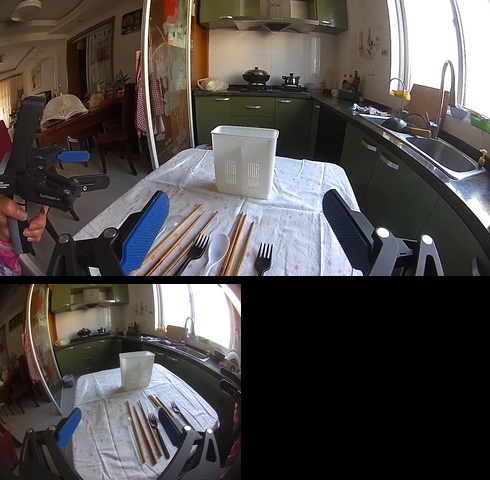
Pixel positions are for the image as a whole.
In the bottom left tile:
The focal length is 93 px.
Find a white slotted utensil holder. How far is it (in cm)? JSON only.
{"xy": [136, 370], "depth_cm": 37.1}
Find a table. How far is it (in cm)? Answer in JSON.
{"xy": [96, 392], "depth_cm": 42.1}
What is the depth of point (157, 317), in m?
1.331
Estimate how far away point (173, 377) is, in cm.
50.1
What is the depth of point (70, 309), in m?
1.418
